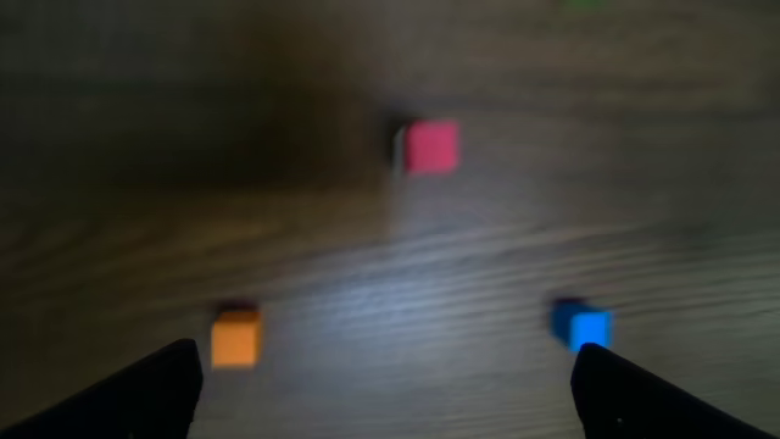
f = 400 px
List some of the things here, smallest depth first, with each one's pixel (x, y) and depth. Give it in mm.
- red cube: [429, 146]; 219 mm
- orange cube: [237, 335]; 248 mm
- blue cube: [577, 323]; 270 mm

